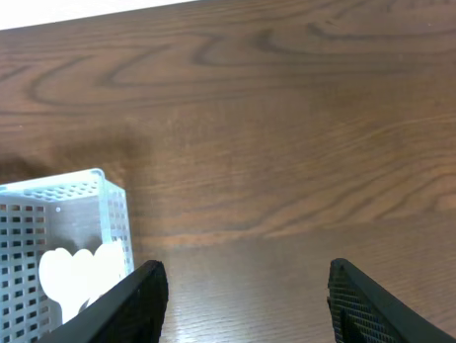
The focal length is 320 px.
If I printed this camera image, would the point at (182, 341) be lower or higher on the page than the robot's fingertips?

lower

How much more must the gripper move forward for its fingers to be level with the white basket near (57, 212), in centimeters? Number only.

28.2

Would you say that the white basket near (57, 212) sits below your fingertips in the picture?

no

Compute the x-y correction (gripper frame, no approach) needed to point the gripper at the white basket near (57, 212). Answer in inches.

9.6 to the left, 6.1 down

